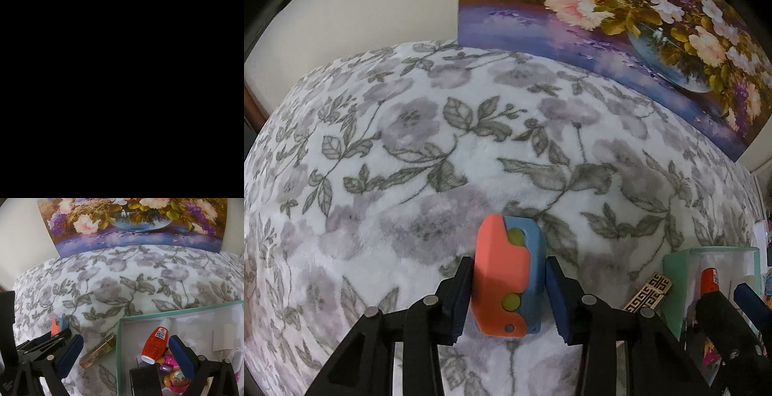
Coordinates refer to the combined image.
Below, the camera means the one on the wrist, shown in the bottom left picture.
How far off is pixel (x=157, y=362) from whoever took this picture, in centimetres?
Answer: It's about 12.1 cm away.
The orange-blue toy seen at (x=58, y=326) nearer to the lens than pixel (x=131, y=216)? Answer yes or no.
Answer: yes
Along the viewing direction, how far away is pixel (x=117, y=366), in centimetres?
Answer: Its depth is about 12.2 cm.
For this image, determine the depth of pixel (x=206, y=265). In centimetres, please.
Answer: I'd estimate 21.5 cm.
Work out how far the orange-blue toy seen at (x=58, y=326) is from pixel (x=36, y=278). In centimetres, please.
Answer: About 32.6 cm, straight-line.
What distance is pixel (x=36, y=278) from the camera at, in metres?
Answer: It's roughly 0.340 m from the lens.
